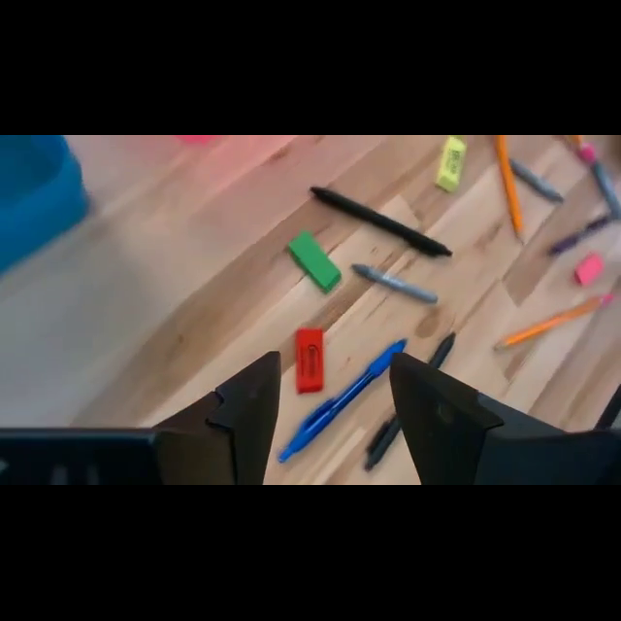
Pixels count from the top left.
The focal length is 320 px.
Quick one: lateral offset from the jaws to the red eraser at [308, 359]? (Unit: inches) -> 0.5 in left
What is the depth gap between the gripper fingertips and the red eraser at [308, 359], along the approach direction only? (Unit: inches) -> 4.9 in
